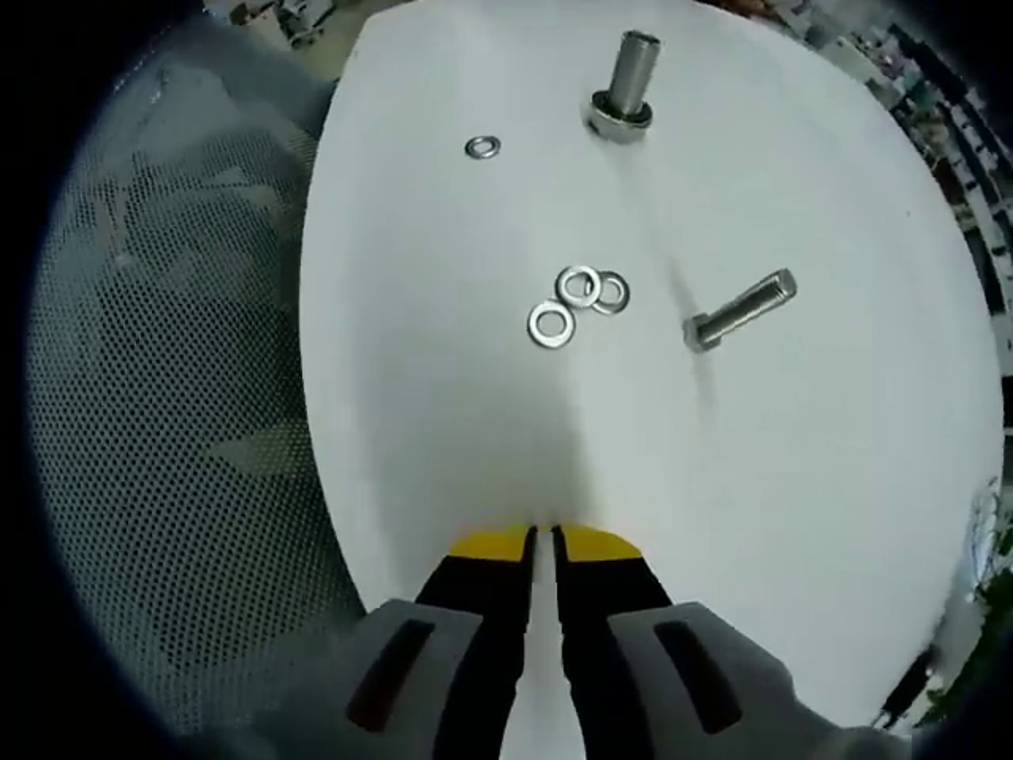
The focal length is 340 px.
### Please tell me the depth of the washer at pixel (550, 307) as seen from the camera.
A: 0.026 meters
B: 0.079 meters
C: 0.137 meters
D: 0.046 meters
C: 0.137 meters

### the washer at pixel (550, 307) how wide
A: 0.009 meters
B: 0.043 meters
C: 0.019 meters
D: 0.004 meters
C: 0.019 meters

